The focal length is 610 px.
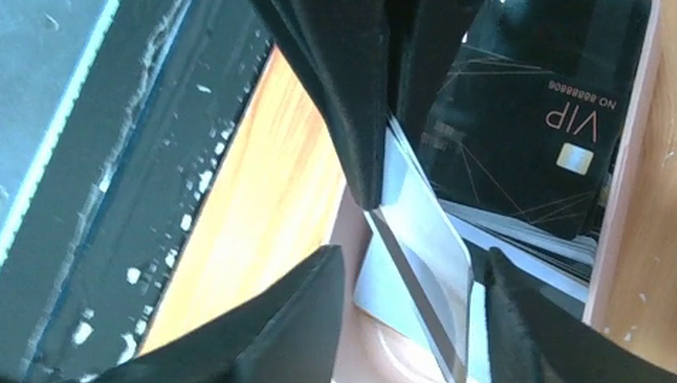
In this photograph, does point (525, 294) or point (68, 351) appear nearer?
point (525, 294)

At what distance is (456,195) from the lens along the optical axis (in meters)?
0.23

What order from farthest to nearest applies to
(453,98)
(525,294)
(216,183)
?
(216,183)
(453,98)
(525,294)

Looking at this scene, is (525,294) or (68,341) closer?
(525,294)

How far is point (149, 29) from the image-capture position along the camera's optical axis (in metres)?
0.37

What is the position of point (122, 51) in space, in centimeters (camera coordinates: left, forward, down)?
(12.3, 37.5, -8.1)

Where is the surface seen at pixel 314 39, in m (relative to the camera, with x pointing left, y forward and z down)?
(0.004, 0.119, -0.029)

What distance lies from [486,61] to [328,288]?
0.13 meters

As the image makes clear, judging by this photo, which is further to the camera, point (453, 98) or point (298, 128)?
point (298, 128)

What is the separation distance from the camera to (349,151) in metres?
0.15

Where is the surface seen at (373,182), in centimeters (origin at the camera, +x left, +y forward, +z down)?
(-1.0, 16.3, -0.2)

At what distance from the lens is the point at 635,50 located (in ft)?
0.64

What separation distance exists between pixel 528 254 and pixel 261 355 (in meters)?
0.14

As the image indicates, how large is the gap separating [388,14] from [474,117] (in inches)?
4.29

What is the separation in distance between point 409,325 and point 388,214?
3.24 inches

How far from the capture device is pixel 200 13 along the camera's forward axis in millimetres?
351

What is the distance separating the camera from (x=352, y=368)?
0.23m

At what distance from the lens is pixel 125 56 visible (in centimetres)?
37.3

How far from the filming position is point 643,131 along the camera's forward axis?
0.679 ft

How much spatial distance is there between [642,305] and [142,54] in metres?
0.30

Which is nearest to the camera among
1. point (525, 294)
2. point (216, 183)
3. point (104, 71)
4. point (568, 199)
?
point (525, 294)

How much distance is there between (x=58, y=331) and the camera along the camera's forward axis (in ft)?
1.18

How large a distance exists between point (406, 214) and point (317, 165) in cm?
13.7
